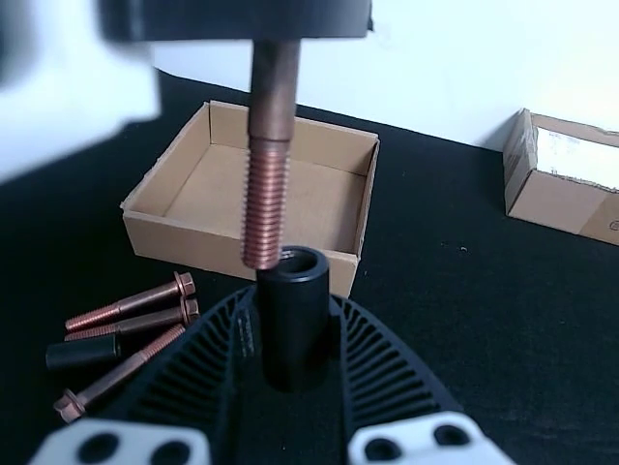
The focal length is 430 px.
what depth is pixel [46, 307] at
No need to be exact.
0.27 metres
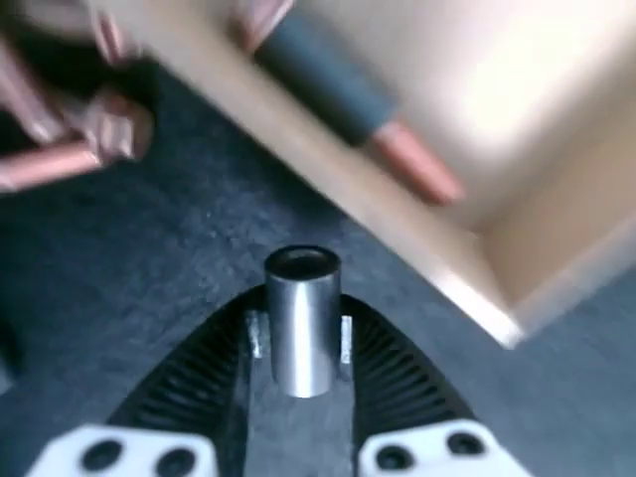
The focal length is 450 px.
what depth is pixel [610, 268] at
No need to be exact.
0.15 metres
